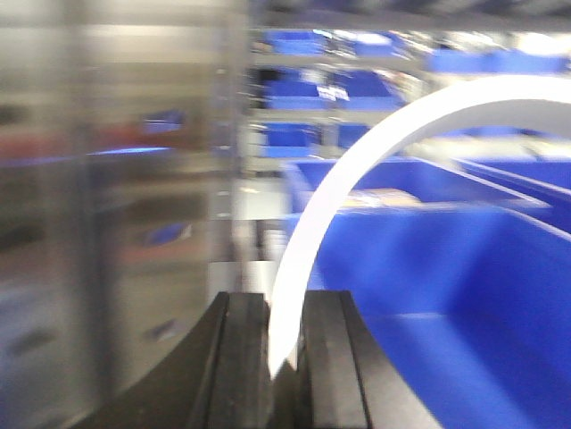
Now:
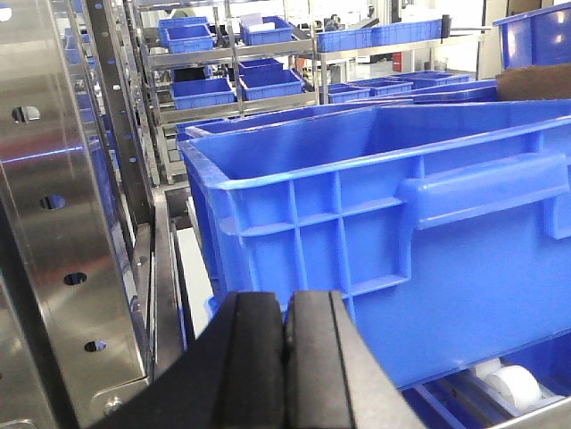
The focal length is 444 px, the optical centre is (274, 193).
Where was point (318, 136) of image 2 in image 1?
[430, 228]
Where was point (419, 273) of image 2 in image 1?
out of view
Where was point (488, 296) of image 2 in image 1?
out of view
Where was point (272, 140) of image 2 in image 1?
[378, 225]
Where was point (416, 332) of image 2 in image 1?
out of view
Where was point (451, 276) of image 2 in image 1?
out of view
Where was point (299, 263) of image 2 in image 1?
out of view
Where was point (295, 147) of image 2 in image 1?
[402, 235]
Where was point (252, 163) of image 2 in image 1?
[352, 245]
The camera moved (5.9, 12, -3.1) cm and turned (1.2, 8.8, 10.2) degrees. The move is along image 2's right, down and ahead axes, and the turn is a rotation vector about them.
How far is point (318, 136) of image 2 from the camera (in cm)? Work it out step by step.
Same point in image 1: (430, 228)
Lens distortion: small
Without the rotation = (430, 228) rotated by (-1.2, -8.8, -10.2) degrees = (362, 215)
Disparity in y = 215 − 136 = 79 px
Pixels from centre = 215 − 193 = 22 px
Depth = (focal length × move down − pixels from centre × move ahead) ÷ disparity = (444 × 12 − 22 × (-3.1)) ÷ 79 = (5328 − (-68.2)) ÷ 79 = 5396.2 ÷ 79 = 68.3 cm
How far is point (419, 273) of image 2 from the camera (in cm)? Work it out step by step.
Same point in image 1: out of view, so can't triangulate
Estimated depth ≈ 29.4 cm
